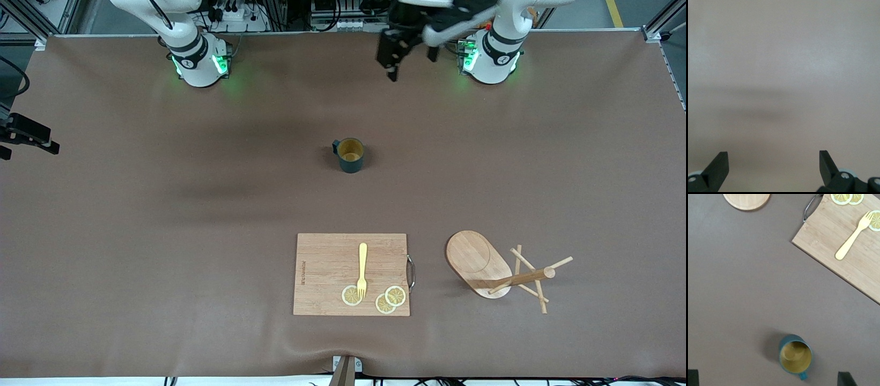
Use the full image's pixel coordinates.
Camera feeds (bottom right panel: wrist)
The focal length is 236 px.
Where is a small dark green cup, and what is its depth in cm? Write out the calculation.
Location: (795, 356)
Opposite edges: (780, 350), (811, 362)
Apparent size = sqrt((811 - 780)^2 + (362 - 350)^2) = 33 px
Actual size ≈ 9.1 cm
Distance from the camera = focal length * actual size / apparent size = 236 * 9.1 / 33 = 65.1 cm
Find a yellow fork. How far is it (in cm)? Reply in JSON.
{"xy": [853, 238], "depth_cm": 64.4}
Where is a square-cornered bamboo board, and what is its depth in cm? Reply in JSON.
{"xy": [873, 256], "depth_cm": 65.4}
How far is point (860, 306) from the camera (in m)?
0.669
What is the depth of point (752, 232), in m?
0.651
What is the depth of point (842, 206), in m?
0.647
